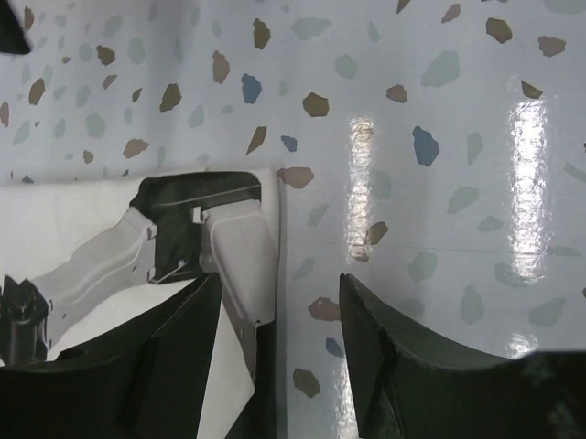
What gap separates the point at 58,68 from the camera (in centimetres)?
26.1

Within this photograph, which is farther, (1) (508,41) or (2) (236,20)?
(2) (236,20)

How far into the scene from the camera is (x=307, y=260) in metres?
0.187

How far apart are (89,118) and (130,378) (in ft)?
0.779

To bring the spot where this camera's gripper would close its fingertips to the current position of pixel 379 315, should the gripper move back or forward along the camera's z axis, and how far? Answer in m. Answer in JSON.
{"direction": "back", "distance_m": 0.050}

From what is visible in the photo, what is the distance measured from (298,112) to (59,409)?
17.0 centimetres

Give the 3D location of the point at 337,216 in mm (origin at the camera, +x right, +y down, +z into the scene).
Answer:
(20, -3, 183)

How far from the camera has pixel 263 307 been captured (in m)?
0.179

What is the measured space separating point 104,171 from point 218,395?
0.543 feet

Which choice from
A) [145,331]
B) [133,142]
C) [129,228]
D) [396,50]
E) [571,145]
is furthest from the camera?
[133,142]

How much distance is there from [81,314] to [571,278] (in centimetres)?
24.5

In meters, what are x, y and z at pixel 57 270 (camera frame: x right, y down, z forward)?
(-0.148, 0.029, 0.216)

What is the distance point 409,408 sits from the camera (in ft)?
0.201

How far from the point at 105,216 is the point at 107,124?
73 mm

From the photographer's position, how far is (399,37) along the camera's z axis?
177mm

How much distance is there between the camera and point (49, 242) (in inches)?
8.74

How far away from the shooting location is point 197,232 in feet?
0.615

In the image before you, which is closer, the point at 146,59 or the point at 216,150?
the point at 216,150

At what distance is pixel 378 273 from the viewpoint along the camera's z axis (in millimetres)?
174

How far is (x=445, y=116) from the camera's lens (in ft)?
0.550

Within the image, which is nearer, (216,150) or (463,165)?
(463,165)

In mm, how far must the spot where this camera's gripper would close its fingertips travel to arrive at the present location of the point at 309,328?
49

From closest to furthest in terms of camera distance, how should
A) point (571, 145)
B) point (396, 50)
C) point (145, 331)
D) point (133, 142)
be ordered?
point (145, 331), point (571, 145), point (396, 50), point (133, 142)

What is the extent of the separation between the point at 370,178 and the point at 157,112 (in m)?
0.144

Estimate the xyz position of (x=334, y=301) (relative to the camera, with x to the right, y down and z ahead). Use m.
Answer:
(0.018, 0.040, 0.181)

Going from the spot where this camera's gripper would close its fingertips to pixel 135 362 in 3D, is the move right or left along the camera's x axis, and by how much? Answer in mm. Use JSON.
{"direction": "left", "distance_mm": 24}

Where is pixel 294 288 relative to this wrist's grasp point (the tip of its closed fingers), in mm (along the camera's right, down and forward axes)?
(6, 11, 41)
